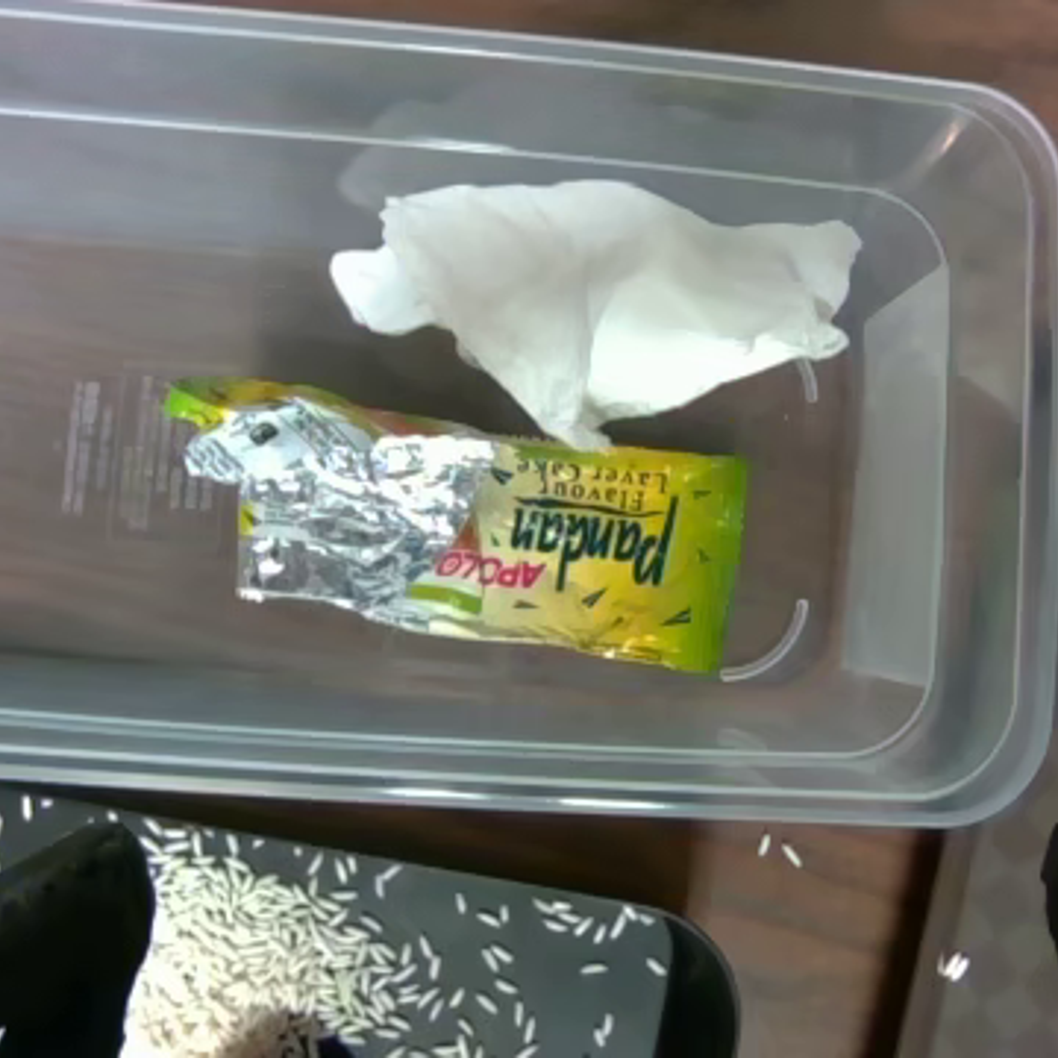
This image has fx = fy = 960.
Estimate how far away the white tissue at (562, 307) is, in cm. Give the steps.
Actual span ≈ 11.3 cm
Edges: (332, 265), (823, 356)
Span in pixels = √((823 - 332)² + (356 - 265)²) = 499 px
Distance from the camera = focal length · actual span / span in pixels = 960 · 11.3 / 499 = 21.7 cm
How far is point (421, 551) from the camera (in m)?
0.23
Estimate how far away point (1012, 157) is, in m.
0.16
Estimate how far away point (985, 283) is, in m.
0.18
